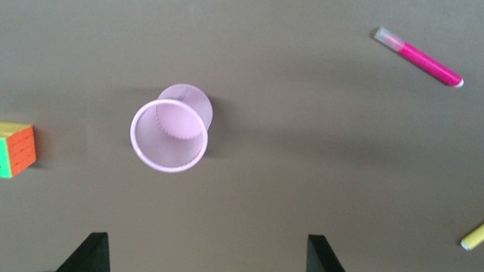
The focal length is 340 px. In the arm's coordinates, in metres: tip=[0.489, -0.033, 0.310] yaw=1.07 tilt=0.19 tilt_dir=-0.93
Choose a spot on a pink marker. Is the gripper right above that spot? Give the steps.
Pink marker: at (419, 57)
Going straight down, the gripper lands at: (240, 112)
Error right in the picture ≈ 0.231 m
Error up in the picture ≈ 0.075 m
Picture right, in the arm's axes = (cos(yaw), sin(yaw)) = (cos(1.07), sin(1.07)) = (0.480, 0.877)
Picture up, in the arm's axes = (-sin(yaw), cos(yaw)) = (-0.877, 0.480)
Move = error right × picture right + error up × picture up = 0.231 × (0.480, 0.877) + 0.075 × (-0.877, 0.480) = (0.045, 0.239) m
Goal = tip + move = (0.489, -0.033) + (0.045, 0.239) = (0.534, 0.206) m
Distance to move = √(0.045² + 0.239²) = 0.243 m
Lined up (within 0.02 m)? 0.243 ≥ 0.02, so no
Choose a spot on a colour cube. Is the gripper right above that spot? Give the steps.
Colour cube: at (0, 150)
Going straight down, the gripper lands at: (240, 112)
Error right in the picture ≈ -0.323 m
Error up in the picture ≈ -0.038 m
Picture right, in the arm's axes = (cos(yaw), sin(yaw)) = (cos(1.07), sin(1.07)) = (0.480, 0.877)
Picture up, in the arm's axes = (-sin(yaw), cos(yaw)) = (-0.877, 0.480)
Move = error right × picture right + error up × picture up = -0.323 × (0.480, 0.877) + (-0.038) × (-0.877, 0.480) = (-0.122, -0.302) m
Goal = tip + move = (0.489, -0.033) + (-0.122, -0.302) = (0.367, -0.335) m
Distance to move = √((-0.122)² + (-0.302)²) = 0.326 m
Lined up (within 0.02 m)? 0.326 ≥ 0.02, so no
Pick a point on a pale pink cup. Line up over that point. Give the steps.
Pale pink cup: at (170, 135)
Going straight down, the gripper lands at: (240, 112)
Error right in the picture ≈ -0.100 m
Error up in the picture ≈ -0.031 m
Picture right, in the arm's axes = (cos(yaw), sin(yaw)) = (cos(1.07), sin(1.07)) = (0.480, 0.877)
Picture up, in the arm's axes = (-sin(yaw), cos(yaw)) = (-0.877, 0.480)
Move = error right × picture right + error up × picture up = -0.100 × (0.480, 0.877) + (-0.031) × (-0.877, 0.480) = (-0.021, -0.103) m
Goal = tip + move = (0.489, -0.033) + (-0.021, -0.103) = (0.468, -0.136) m
Distance to move = √((-0.021)² + (-0.103)²) = 0.105 m
Lined up to begin with (within 0.02 m)? 0.105 ≥ 0.02, so no
